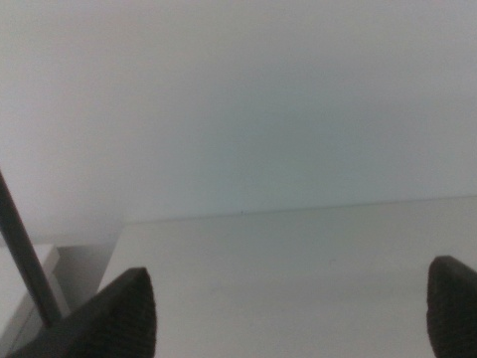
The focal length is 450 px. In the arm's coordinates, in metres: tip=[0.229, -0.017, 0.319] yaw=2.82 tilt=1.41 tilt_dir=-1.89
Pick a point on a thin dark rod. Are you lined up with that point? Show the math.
Thin dark rod: pixel (7, 224)
Where the gripper would land if it went straight down: below the picture
Error right in the picture ≈ -0.245 m
Error up in the picture ≈ 0.237 m
Picture right, in the arm's axes = (cos(yaw), sin(yaw)) = (cos(2.82), sin(2.82)) = (-0.949, 0.316)
Picture up, in the arm's axes = (-sin(yaw), cos(yaw)) = (-0.316, -0.949)
Move = error right × picture right + error up × picture up = -0.245 × (-0.949, 0.316) + 0.237 × (-0.316, -0.949) = (0.158, -0.302) m
Goal = tip + move = (0.229, -0.017) + (0.158, -0.302) = (0.387, -0.319) m
Distance to move = √(0.158² + (-0.302)²) = 0.341 m
Lined up (within 0.02 m)? 0.341 ≥ 0.02, so no
